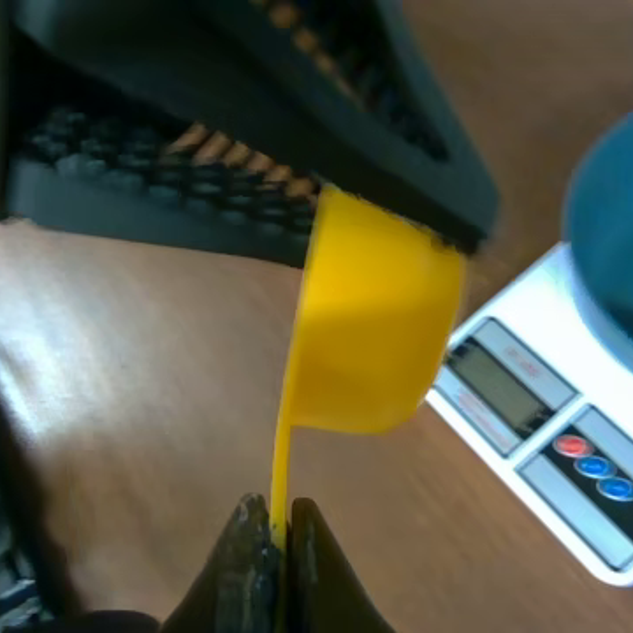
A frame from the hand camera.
To reach the red button at (568, 445), the hand has to go right.
The gripper's remaining advance to be level with the yellow scoop at (382, 283) is 18mm.
The vertical component of the yellow scoop at (382, 283)'s offset from the gripper axis, in the wrist image, is 36mm up.
I need to move sideways to line up with the yellow scoop at (382, 283), and the move is 16mm right.
